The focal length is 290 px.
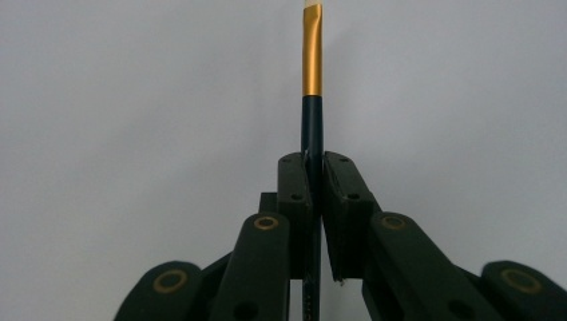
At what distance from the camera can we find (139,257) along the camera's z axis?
13.1 centimetres

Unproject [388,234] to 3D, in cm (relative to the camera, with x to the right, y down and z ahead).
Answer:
(2.4, 1.7, 6.6)

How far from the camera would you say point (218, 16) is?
0.149 meters

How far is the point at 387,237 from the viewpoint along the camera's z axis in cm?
6.5

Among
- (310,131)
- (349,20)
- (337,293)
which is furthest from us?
(349,20)

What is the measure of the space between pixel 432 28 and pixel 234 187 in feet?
0.403

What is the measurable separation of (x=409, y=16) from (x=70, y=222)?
192 millimetres

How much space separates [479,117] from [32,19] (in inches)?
9.14

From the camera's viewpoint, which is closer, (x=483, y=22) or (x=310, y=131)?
(x=310, y=131)

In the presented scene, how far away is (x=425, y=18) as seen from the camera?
0.465 feet

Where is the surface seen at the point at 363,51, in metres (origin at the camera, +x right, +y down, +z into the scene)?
(0.039, -0.053, 0.141)

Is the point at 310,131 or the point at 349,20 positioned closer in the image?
the point at 310,131

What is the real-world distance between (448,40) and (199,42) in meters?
0.123

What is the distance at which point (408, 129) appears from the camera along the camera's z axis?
5.26 inches

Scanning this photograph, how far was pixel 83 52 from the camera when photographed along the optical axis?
150 mm

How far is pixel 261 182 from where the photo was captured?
0.134 m

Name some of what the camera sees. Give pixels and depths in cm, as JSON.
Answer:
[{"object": "brush", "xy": [312, 100], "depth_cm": 9.2}]

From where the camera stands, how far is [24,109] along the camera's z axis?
0.147 meters
